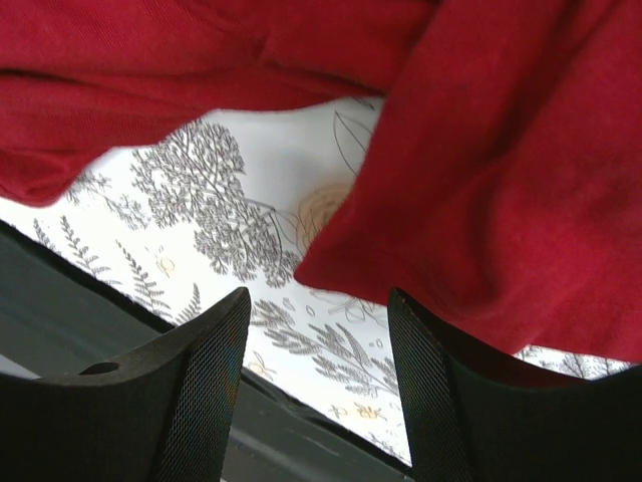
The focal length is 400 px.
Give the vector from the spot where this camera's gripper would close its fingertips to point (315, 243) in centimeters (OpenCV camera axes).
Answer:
(-0.1, -2.0, 0.0)

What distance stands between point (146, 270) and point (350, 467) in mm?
169

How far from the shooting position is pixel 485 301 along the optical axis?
0.382 ft

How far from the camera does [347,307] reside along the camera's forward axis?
0.17m

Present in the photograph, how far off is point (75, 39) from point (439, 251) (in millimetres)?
116

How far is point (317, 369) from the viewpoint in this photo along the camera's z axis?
0.20 meters

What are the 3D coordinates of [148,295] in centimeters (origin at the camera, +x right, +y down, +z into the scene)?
(-8.9, 2.6, 20.3)

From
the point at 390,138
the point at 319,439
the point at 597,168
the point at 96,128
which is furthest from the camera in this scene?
the point at 319,439

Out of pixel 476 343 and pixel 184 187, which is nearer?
pixel 476 343

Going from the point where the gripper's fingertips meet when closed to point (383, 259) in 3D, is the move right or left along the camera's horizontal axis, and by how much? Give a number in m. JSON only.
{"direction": "right", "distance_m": 0.023}

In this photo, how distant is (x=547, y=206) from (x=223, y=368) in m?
0.09

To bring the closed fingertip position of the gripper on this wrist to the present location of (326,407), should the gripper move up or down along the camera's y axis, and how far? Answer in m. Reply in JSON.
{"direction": "down", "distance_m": 0.069}

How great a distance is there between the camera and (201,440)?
91 mm

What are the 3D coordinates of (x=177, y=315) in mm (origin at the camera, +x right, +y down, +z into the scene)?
(-75, 37, 205)

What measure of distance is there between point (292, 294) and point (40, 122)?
0.11 m

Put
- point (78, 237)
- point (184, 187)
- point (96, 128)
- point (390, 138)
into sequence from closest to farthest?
point (390, 138)
point (96, 128)
point (184, 187)
point (78, 237)

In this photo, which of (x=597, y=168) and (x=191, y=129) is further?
(x=191, y=129)

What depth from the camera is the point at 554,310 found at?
0.14m

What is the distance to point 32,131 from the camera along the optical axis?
0.440 ft

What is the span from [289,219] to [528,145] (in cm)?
9.1

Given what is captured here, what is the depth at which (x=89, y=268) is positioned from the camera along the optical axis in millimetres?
204

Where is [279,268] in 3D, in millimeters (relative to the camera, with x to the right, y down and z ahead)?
(-18, 10, 170)

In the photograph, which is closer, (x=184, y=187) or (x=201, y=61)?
(x=201, y=61)

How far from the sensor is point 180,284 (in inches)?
7.56

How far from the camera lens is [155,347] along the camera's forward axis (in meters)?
0.09

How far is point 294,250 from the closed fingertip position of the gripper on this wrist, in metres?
0.02

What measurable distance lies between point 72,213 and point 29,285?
78mm
